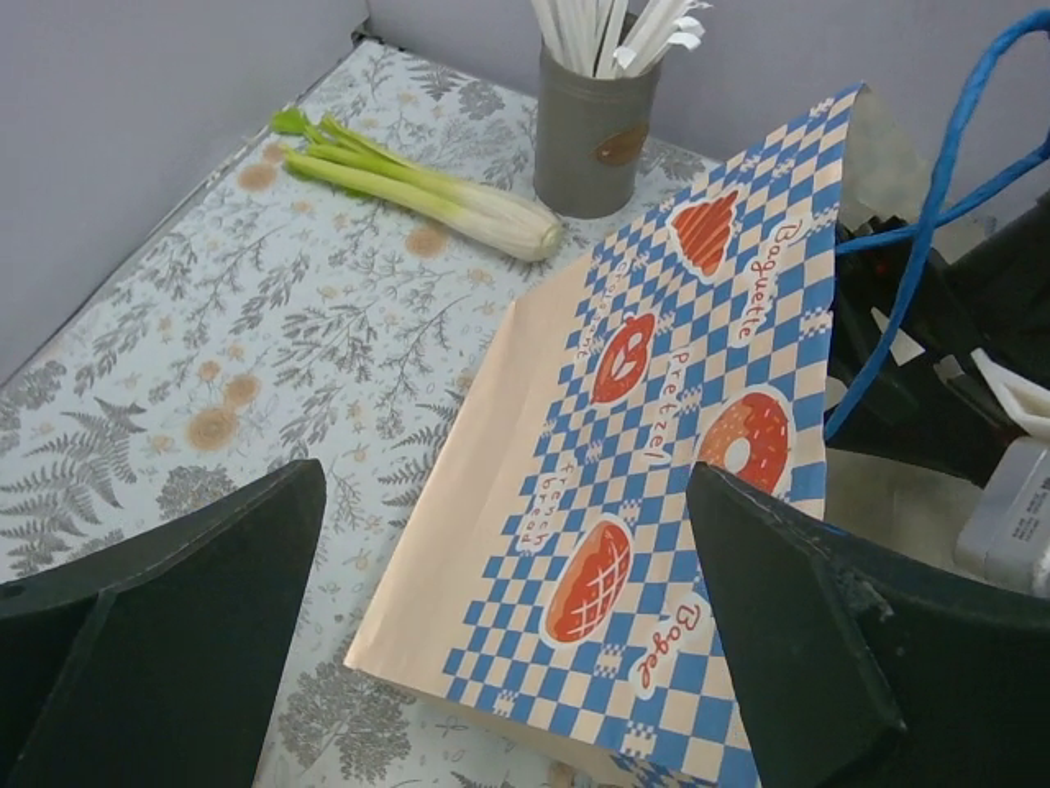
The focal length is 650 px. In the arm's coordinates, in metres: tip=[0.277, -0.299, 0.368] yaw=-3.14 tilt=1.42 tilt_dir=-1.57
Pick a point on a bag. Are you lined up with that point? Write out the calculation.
Bag: at (542, 606)
Spot straight below the gripper: (502, 618)
Offset right in the image ~ 0.016 m
Offset up in the image ~ 0.001 m
Image right, in the arm's axes = (cos(yaw), sin(yaw)) = (cos(-3.14), sin(-3.14)) = (-1.000, -0.002)
Image up, in the arm's axes = (-sin(yaw), cos(yaw)) = (0.002, -1.000)
Move = offset right * image right + offset up * image up = 0.016 * (-1.000, -0.002) + 0.001 * (0.002, -1.000) = (-0.016, -0.001) m
New position = tip + move = (0.277, -0.299) + (-0.016, -0.001) = (0.261, -0.300) m
Distance to move = sqrt((-0.016)**2 + (-0.001)**2) = 0.016 m
Lined up (within 0.02 m)? 0.016 < 0.02, so yes
